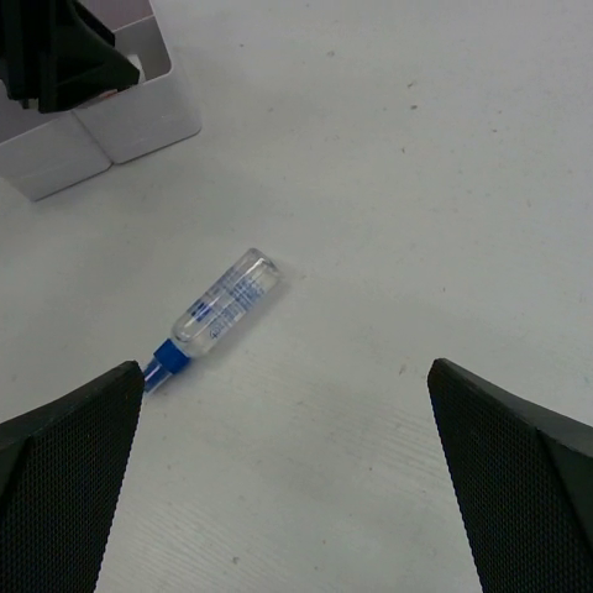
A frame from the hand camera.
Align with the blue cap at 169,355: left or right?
left
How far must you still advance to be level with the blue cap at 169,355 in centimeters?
~10.8 centimetres
